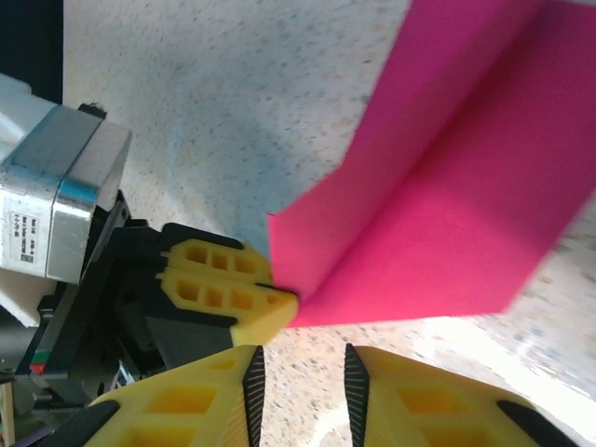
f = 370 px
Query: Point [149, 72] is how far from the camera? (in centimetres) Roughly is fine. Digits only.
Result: 32
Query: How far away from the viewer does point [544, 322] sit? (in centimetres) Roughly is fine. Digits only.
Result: 12
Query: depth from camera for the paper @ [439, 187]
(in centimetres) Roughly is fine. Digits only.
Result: 14
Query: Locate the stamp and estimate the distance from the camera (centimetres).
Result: No stamp in this image.
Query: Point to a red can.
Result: Not in frame.
